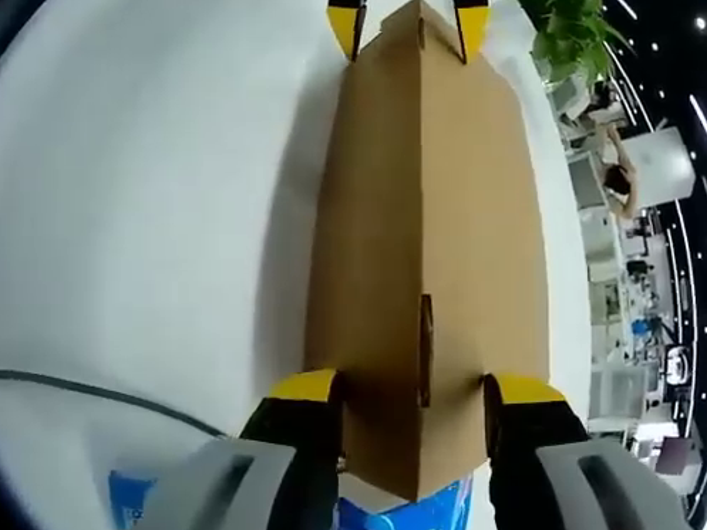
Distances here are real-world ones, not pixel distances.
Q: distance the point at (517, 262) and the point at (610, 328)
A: 295.4 cm
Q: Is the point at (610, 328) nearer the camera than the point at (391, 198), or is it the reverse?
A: the point at (391, 198)
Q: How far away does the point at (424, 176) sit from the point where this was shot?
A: 11.4 cm
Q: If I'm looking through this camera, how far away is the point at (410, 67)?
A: 13.7 cm
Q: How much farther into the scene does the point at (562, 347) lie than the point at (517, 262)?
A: 30.8 cm
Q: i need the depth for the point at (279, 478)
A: 5.4 cm
